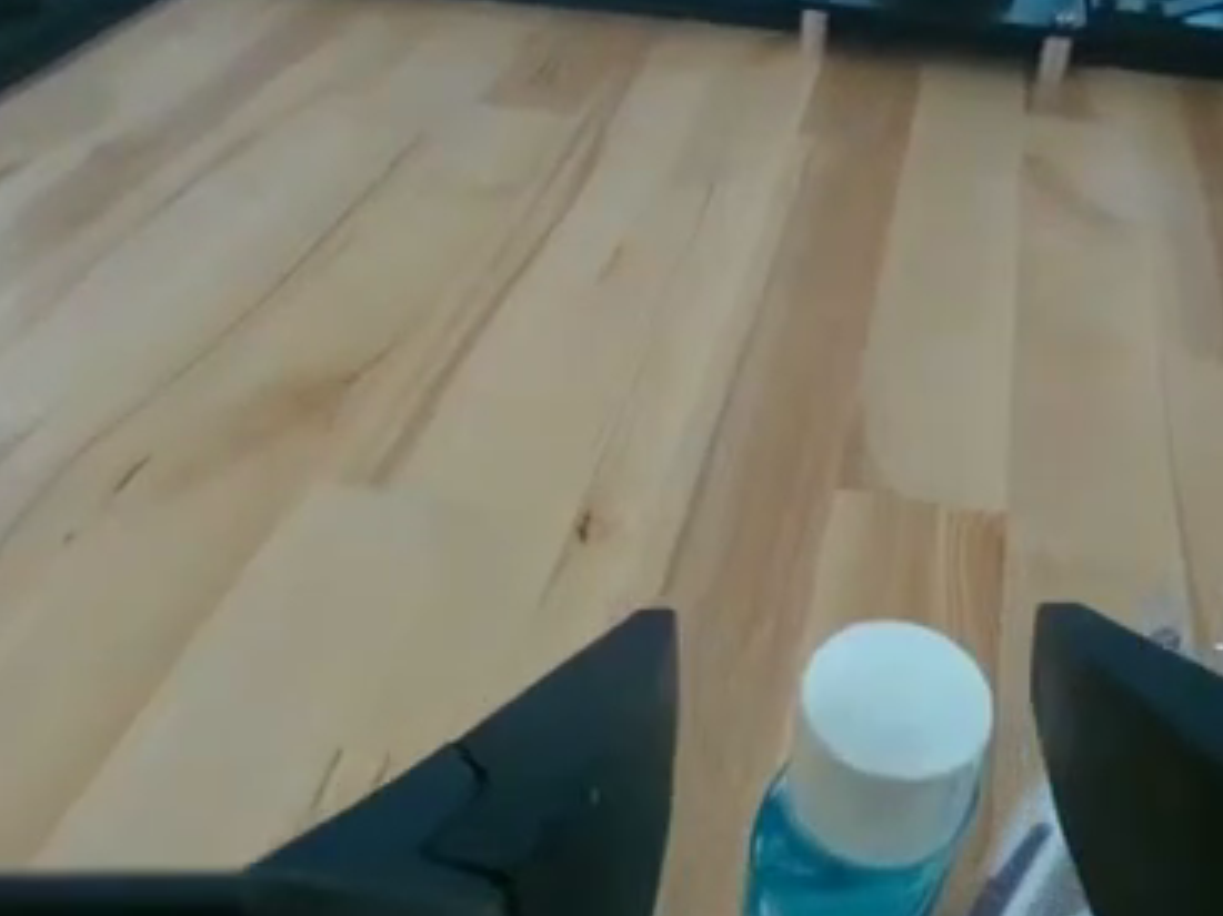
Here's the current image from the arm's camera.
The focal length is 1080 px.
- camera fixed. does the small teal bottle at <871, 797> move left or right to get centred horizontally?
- Left
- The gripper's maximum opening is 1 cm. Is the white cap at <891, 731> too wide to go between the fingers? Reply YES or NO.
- YES
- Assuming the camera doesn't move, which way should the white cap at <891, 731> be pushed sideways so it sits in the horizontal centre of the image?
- Left
